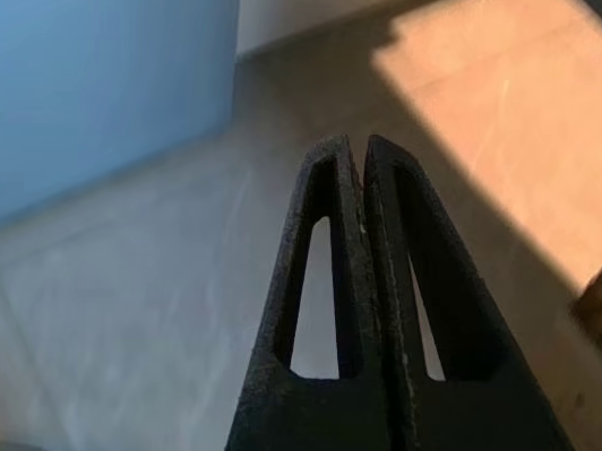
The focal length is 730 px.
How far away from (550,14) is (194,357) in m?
1.091

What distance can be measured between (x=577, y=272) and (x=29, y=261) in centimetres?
93.9

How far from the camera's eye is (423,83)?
147.0 cm

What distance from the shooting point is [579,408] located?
43.93 inches

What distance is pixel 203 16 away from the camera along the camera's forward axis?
3.449 feet

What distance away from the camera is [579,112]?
1494 millimetres

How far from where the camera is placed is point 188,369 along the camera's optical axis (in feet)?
3.736

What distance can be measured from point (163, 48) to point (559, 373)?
77.9 cm

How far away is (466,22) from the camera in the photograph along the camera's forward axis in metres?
1.567

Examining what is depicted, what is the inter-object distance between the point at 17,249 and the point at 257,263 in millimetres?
391

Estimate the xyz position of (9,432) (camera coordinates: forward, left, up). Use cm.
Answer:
(106.4, 41.8, -29.5)

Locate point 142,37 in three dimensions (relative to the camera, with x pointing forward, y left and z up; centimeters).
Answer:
(101.8, 22.5, 26.4)

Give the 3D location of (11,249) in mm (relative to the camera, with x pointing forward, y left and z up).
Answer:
(1195, 472, -38)

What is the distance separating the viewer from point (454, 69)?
150.0 centimetres

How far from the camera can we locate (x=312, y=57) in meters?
1.461

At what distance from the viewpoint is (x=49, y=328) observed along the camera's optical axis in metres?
1.144

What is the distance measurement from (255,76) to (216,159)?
0.207 m

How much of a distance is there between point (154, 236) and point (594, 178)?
0.844 metres
